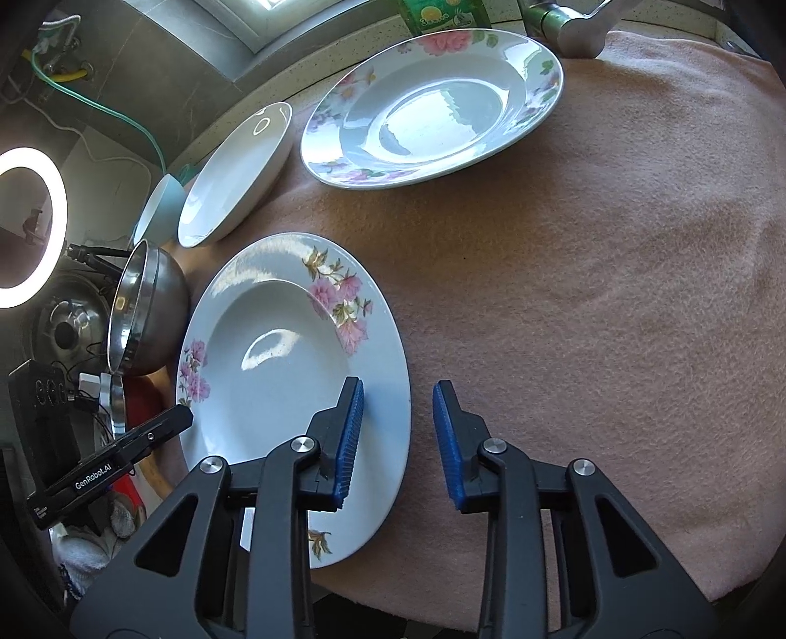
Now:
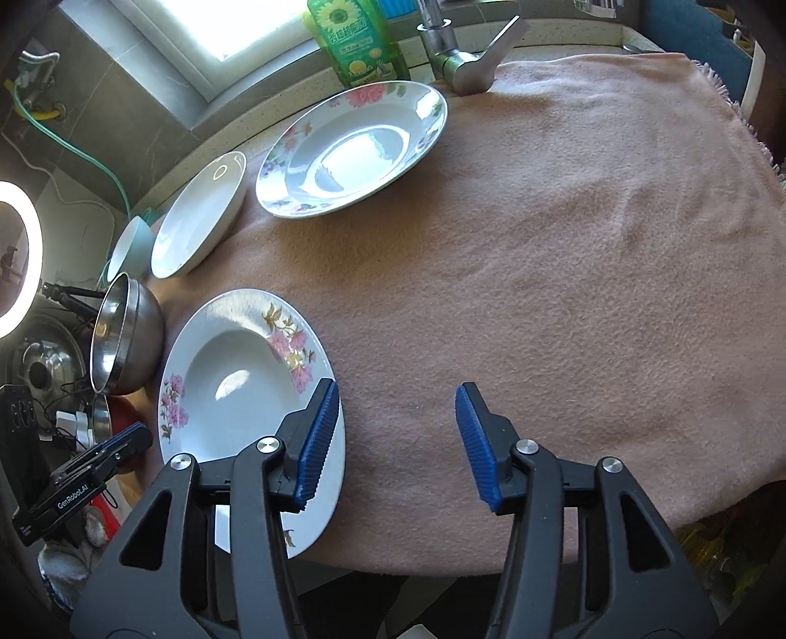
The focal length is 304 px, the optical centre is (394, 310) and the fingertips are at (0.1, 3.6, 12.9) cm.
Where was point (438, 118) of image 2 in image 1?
[549, 77]
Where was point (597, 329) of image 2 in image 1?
[714, 396]
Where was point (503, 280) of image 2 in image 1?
[629, 316]
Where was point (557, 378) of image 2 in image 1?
[663, 454]
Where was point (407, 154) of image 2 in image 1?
[506, 118]
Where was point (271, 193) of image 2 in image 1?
[320, 153]
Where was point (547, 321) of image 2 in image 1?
[669, 381]
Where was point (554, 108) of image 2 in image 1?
[675, 95]
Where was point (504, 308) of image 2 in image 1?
[626, 356]
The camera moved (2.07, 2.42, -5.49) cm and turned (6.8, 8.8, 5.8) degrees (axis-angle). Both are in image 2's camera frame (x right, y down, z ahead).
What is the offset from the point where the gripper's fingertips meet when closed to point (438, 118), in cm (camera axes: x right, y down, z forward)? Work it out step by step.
Match in image 1: (549, 77)
Lens distortion: too large to triangulate
Estimated depth ≈ 19.4 cm
Right of the camera ≈ 3.3 cm
Down from the camera ≈ -14.5 cm
From the fingertips = (right, down, depth) - fingertips = (3.3, -14.5, 19.4) - (0.1, 3.6, 12.9) = (3.2, -18.1, 6.5) cm
Would the fingertips close on that exact spot? no
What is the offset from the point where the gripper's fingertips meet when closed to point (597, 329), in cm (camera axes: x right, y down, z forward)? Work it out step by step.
Match in image 1: (714, 396)
Lens distortion: too large to triangulate
Estimated depth ≈ 14.5 cm
Right of the camera ≈ 11.6 cm
Down from the camera ≈ 1.0 cm
From the fingertips = (right, down, depth) - fingertips = (11.6, 1.0, 14.5) - (0.1, 3.6, 12.9) = (11.5, -2.6, 1.6) cm
Would the fingertips close on that exact spot? no
